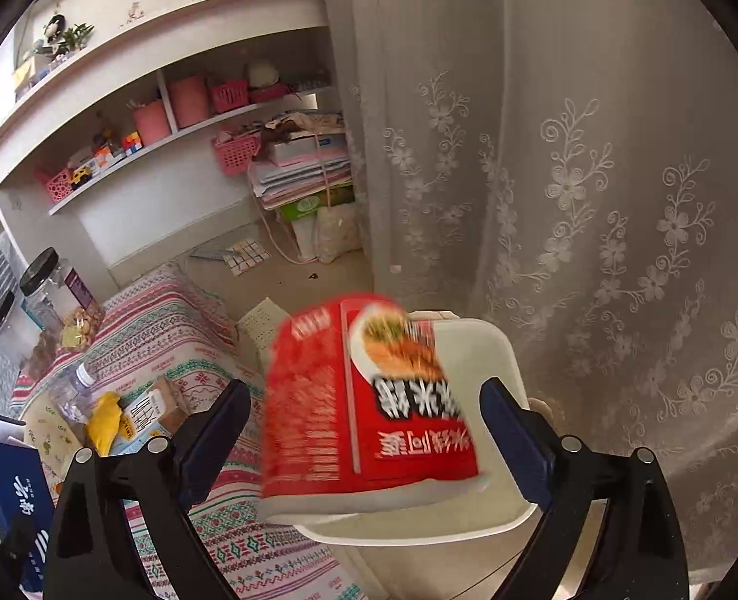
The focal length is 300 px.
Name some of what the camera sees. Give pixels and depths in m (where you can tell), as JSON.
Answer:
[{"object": "white bin", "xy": [506, 354], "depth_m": 0.283}, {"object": "red instant-noodle cup", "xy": [367, 412]}, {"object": "lace curtain", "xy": [586, 203]}]

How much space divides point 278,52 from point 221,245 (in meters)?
0.687

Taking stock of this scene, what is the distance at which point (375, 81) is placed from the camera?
34.1 centimetres

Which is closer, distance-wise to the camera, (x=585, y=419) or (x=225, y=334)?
(x=585, y=419)

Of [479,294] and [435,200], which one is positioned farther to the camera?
[435,200]

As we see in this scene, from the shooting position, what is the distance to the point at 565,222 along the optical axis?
0.732ft

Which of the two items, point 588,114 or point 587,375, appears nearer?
point 588,114

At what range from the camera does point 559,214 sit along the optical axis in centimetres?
22.0

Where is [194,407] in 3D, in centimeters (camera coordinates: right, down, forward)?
(-18.3, 11.3, 26.2)

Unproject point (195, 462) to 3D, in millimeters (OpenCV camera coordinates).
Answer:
(-48, 45, 64)

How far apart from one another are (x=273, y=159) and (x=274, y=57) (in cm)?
40.0

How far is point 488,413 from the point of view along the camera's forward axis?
3.81 inches

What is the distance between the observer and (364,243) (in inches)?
28.95

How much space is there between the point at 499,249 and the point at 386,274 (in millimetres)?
307

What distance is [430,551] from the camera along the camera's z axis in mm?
332

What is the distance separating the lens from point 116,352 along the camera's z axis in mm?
318

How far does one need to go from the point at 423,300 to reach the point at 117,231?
1.070 m

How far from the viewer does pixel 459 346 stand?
33.2cm
